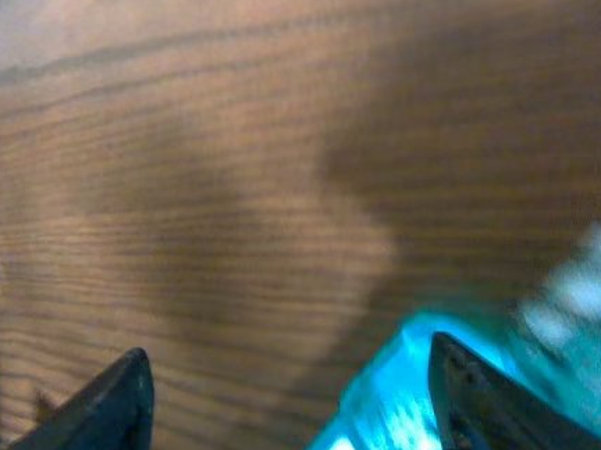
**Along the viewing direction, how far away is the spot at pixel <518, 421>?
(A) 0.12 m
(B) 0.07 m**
B

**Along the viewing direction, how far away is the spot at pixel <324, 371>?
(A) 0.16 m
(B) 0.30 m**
A

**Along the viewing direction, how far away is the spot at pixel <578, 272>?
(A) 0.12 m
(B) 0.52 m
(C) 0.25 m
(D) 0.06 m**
A

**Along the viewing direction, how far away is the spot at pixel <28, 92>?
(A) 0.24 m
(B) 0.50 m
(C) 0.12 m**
A

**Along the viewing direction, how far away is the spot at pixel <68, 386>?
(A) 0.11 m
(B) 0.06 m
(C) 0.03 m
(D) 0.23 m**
D

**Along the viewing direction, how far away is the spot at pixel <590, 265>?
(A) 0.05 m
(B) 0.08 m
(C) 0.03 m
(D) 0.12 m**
D

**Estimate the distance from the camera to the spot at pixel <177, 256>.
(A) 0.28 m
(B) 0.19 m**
B

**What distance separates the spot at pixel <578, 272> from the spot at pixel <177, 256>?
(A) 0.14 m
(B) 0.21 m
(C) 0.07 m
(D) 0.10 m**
A

